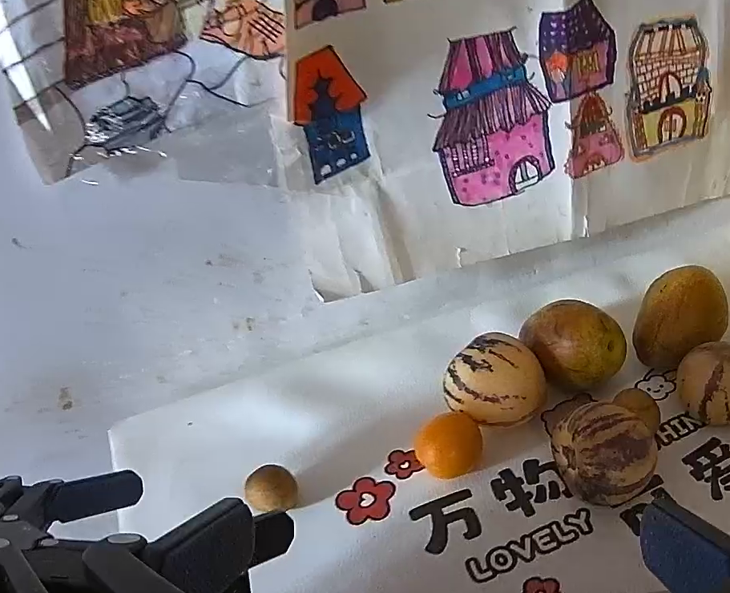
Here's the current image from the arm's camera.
Query: What is the depth value of the brown fruit at 270,488?
Result: 30.0 cm.
Query: Could you estimate how far the striped fruits at 494,379 is from the camera?
Result: 30.1 cm.
Query: how far the brown fruit at 270,488 from the striped fruits at 494,379
Result: 13.0 cm.
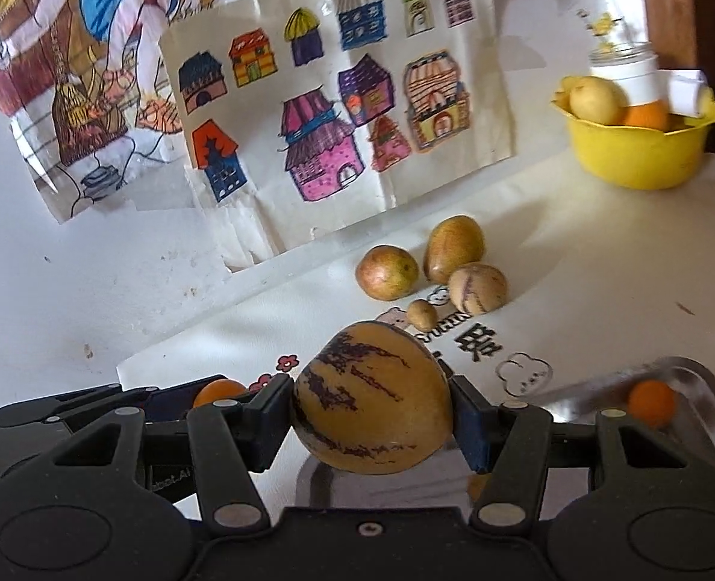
Query: What is the depth value of the striped pepino melon at 373,405?
Result: 11.5 cm.
Query: Could you estimate how far point 676,321 is from the camera?
Result: 30.7 cm.
Query: how far point 226,416 from point 661,206
Result: 49.9 cm.
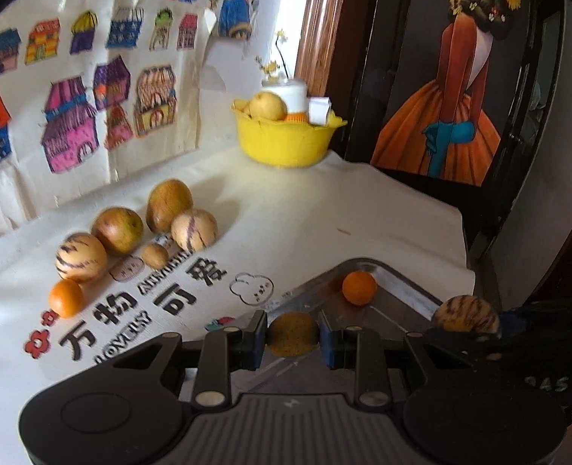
Query: What is the depth value of the dark painted panel at 440,101?
Result: 75.2 cm.
Query: Could you estimate how far the yellow bowl at 285,138 is from the camera?
Result: 44.0 cm.
Query: how far the dark painted panel at 440,101 from the metal tray at 402,286
Result: 78.9 cm.
